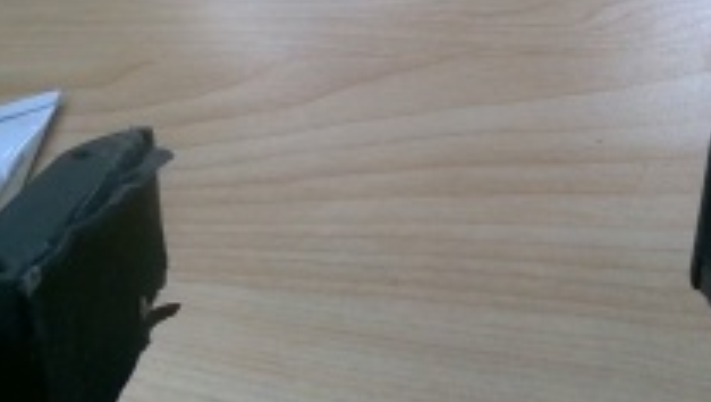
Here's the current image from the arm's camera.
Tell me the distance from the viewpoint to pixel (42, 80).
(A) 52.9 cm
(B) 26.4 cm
(B)

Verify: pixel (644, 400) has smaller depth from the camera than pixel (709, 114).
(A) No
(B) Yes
(B)

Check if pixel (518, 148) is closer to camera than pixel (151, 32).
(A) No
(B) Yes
(B)

